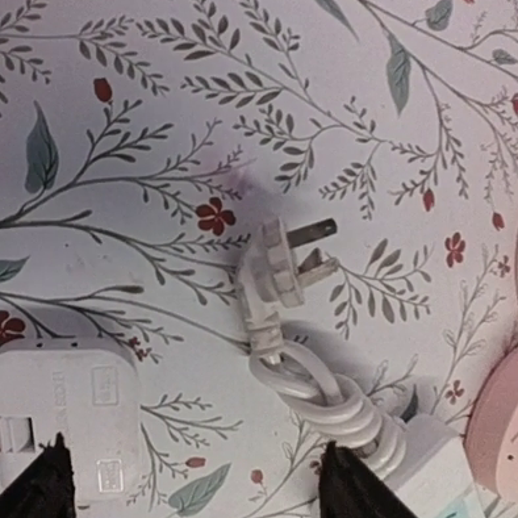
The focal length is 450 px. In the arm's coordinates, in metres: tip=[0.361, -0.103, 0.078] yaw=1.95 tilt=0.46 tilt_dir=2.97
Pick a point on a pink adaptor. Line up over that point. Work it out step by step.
Pink adaptor: pixel (508, 431)
Spot straight below the gripper: (148, 367)
Error right in the picture ~ 0.185 m
Error up in the picture ~ -0.055 m
Picture right, in the arm's axes = (cos(yaw), sin(yaw)) = (cos(1.95), sin(1.95)) = (-0.370, 0.929)
Picture up, in the arm's axes = (-sin(yaw), cos(yaw)) = (-0.929, -0.370)
Move = error right * picture right + error up * picture up = 0.185 * (-0.370, 0.929) + (-0.055) * (-0.929, -0.370) = (-0.017, 0.192) m
Goal = tip + move = (0.361, -0.103) + (-0.017, 0.192) = (0.344, 0.089) m
Length of the move = sqrt((-0.017)**2 + 0.192**2) = 0.193 m
Lined up to begin with (within 0.02 m)? 0.193 >= 0.02, so no
